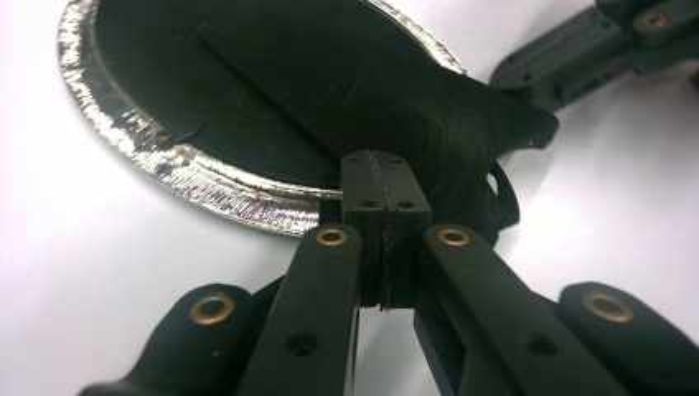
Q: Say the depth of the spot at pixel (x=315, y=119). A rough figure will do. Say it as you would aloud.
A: Eleven centimetres.
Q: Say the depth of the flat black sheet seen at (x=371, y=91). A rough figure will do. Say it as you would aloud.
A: Twelve centimetres.
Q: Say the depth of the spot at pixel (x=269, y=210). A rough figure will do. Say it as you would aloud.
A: Ten centimetres.
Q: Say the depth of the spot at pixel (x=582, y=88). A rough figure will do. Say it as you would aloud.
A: Twelve centimetres.
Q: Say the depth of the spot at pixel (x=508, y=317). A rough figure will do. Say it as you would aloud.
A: Five centimetres.
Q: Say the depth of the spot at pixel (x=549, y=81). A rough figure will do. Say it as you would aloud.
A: Twelve centimetres.
